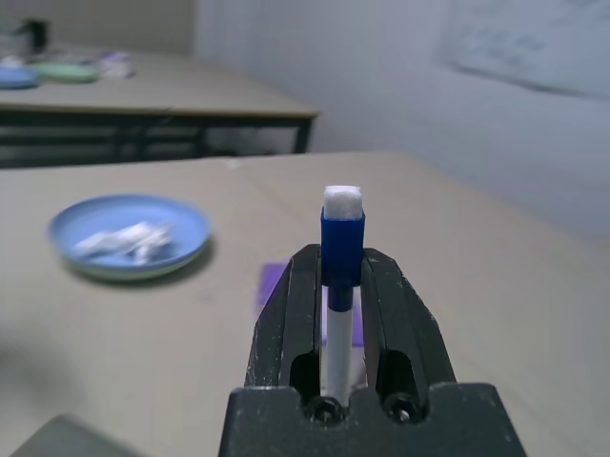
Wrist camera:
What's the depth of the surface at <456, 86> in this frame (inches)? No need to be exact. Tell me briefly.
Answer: From the viewpoint of this photo, the surface at <456, 86> is 60 inches away.
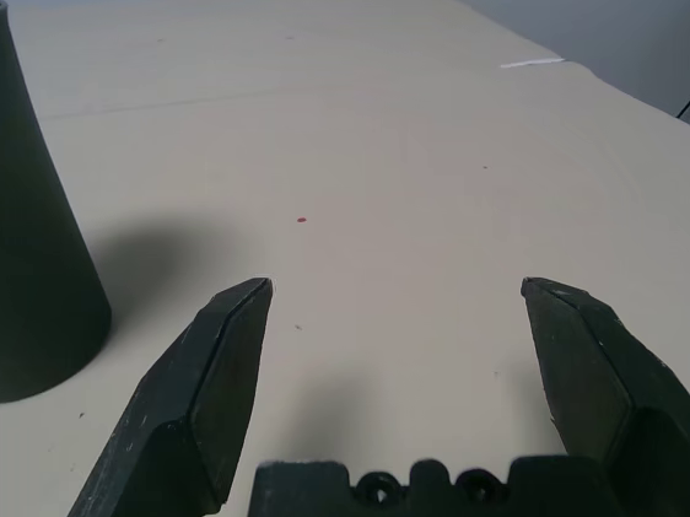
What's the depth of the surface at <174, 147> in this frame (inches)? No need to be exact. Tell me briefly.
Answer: From the viewpoint of this photo, the surface at <174, 147> is 13 inches away.
